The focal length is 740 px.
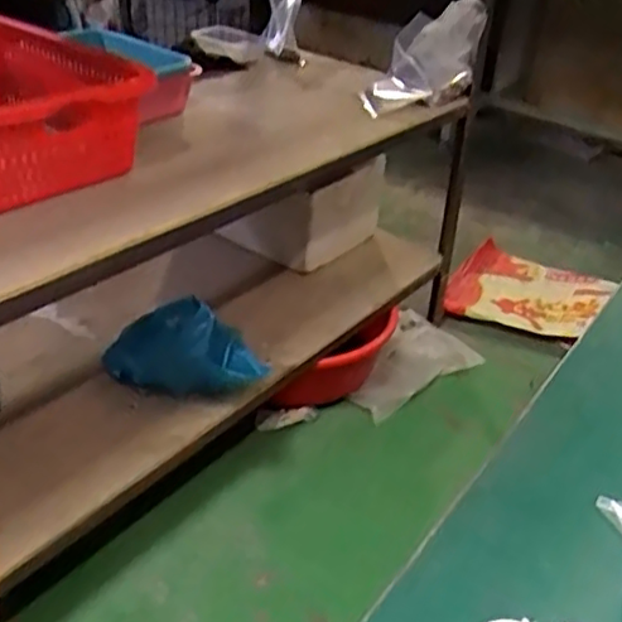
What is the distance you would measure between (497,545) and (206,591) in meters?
0.898

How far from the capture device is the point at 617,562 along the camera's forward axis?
0.396 metres

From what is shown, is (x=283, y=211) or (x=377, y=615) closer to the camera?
(x=377, y=615)

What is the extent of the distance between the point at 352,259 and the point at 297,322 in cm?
20.0

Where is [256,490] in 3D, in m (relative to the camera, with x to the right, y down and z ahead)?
(-0.102, 0.336, 1.401)

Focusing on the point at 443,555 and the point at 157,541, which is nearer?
the point at 443,555

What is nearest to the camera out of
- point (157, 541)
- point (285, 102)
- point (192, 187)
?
point (192, 187)

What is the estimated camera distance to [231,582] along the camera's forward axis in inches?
48.39

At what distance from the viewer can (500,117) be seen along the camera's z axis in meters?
2.748

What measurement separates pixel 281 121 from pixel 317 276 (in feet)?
1.158

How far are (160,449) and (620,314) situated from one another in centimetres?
78.2

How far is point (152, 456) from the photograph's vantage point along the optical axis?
1.148 metres

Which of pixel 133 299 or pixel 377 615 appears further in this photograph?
pixel 133 299

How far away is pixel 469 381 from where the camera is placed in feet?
5.154

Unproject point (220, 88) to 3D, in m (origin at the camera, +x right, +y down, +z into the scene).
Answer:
(-0.168, -0.410, 1.373)

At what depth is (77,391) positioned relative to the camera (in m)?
1.274

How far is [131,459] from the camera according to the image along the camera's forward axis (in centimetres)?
114.1

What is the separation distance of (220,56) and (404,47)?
0.376m

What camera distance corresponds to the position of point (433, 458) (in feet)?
4.653

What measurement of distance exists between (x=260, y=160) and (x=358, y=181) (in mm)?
494

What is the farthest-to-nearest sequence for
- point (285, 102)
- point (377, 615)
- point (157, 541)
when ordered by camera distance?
point (285, 102), point (157, 541), point (377, 615)

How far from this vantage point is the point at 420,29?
1.451 meters

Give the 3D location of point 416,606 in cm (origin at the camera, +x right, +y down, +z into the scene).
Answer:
(5.2, 14.5, 36.6)
